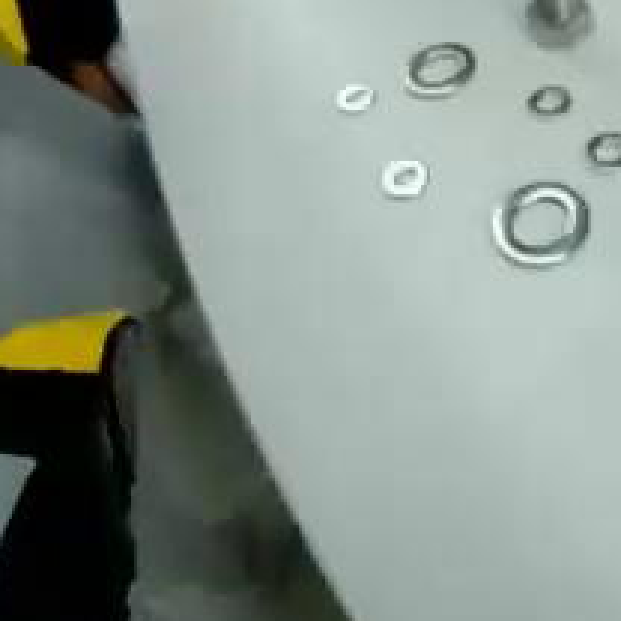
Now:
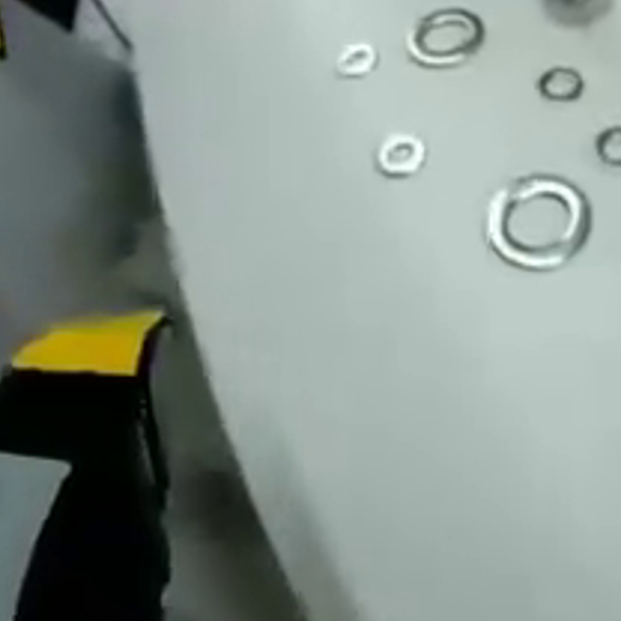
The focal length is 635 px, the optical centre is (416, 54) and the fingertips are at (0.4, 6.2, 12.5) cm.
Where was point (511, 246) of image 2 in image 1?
[516, 248]
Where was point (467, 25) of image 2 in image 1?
[457, 57]
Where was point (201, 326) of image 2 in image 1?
[233, 372]
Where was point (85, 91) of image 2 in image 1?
[97, 143]
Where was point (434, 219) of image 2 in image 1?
[439, 234]
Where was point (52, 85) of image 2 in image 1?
[65, 137]
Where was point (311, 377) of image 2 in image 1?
[336, 394]
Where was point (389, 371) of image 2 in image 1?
[409, 377]
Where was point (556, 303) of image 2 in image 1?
[561, 301]
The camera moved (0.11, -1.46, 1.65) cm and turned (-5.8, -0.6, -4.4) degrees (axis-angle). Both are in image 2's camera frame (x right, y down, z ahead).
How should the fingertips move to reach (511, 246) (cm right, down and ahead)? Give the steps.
Same point in image 1: (516, 248)
Lens distortion: small
Corrected for the turn = (516, 248) rotated by (5.8, 0.6, 4.4) degrees = (508, 187)
Disparity in y = 187 − 246 = -59 px
Pixels from centre = 187 − 54 = 133 px
Depth = (focal length × move down − pixels from centre × move ahead) ÷ disparity = (635 × (-1.46) − 133 × 1.65) ÷ (-59) = (-927.1 − 219.45) ÷ (-59) = -1146.55 ÷ (-59) = 19.4 cm
Right of the camera ≈ 3.1 cm
Down from the camera ≈ 6.1 cm
From the fingertips = (right, down, depth) − fingertips = (3.1, 6.1, 19.4) − (0.4, 6.2, 12.5) = (2.7, -0.1, 6.9) cm
Between the fingers? no
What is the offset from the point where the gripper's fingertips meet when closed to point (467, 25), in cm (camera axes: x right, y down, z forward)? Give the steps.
Same point in image 1: (457, 57)
Lens distortion: small
Corrected for the turn = (457, 57) rotated by (5.8, 0.6, 4.4) degrees = (466, -4)
Disparity in y = -4 − 25 = -29 px
Pixels from centre = -4 − 54 = -58 px
Depth = (focal length × move down − pixels from centre × move ahead) ÷ disparity = (635 × (-1.46) − (-58) × 1.65) ÷ (-29) = (-927.1 − (-95.7)) ÷ (-29) = -831.4 ÷ (-29) = 28.7 cm
Right of the camera = (x − centre x) × depth ÷ focal length = (467 − 416) × 28.7 ÷ 635 = 2.3 cm
Down from the camera = (y − centre y) × depth ÷ focal length = (25 − 54) × 28.7 ÷ 635 = -1.3 cm
From the fingertips = (right, down, depth) − fingertips = (2.3, -1.3, 28.7) − (0.4, 6.2, 12.5) = (1.9, -7.5, 16.2) cm
Between the fingers? no
